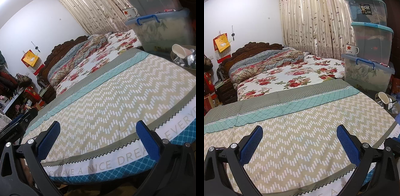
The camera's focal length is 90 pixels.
**Depth of the white enamel mug at (351, 49) from the viewer?**
I'd say 583 mm.

**depth from camera for the rumpled floral quilt at (266, 64)**
1387 mm or so.

**Estimate how far the white enamel mug at (351, 49) lies from the rumpled floral quilt at (266, 64) in the physical scene.**
About 1272 mm apart.

